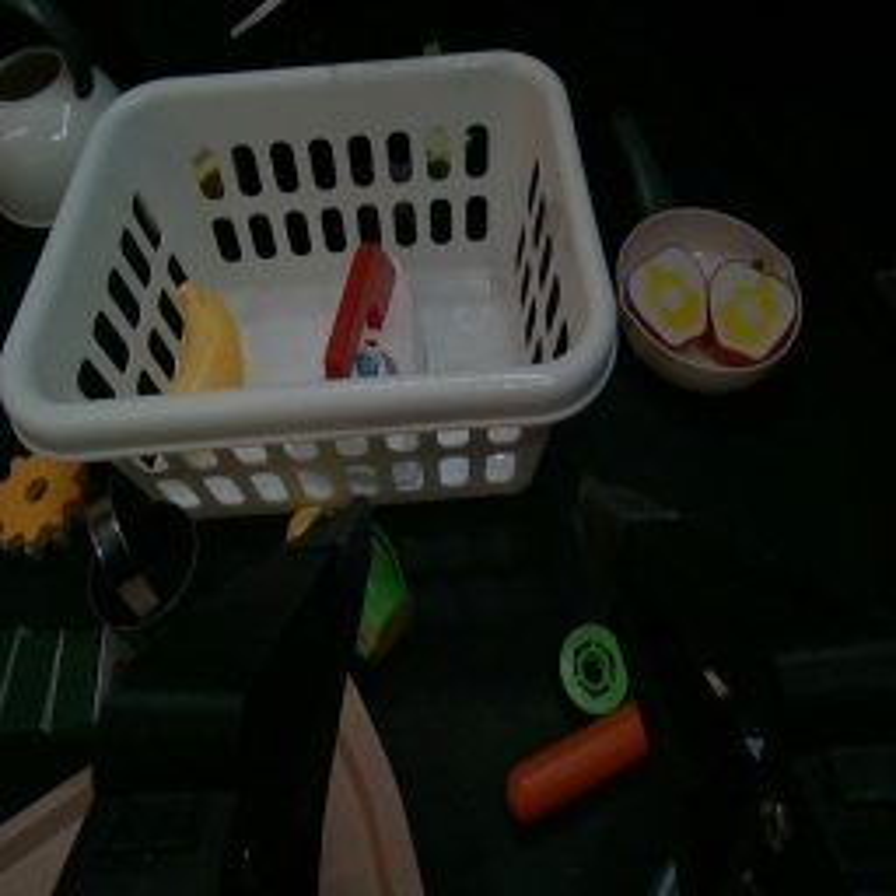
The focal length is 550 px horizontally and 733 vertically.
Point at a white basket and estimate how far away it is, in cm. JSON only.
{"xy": [516, 316], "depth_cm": 39.1}
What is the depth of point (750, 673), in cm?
7.7
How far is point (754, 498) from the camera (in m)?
0.338
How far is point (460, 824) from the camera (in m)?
0.262
